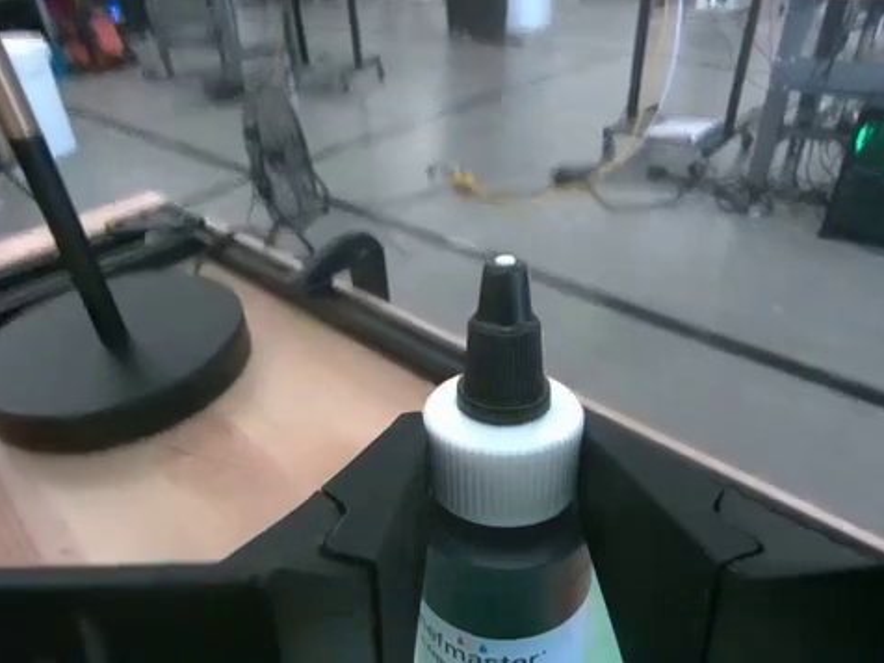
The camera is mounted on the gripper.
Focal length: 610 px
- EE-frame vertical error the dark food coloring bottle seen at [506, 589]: 1.6 centimeters down
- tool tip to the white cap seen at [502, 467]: 1.8 centimeters
